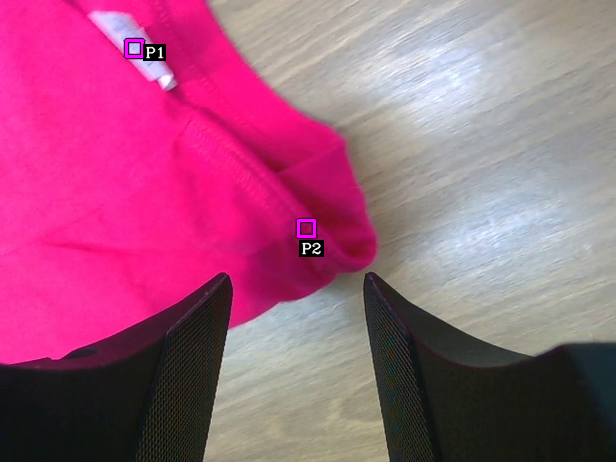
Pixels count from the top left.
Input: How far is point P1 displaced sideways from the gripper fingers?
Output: left: 2.4 in
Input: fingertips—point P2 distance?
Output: 0.9 in
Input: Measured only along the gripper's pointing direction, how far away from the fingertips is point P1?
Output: 2.5 in
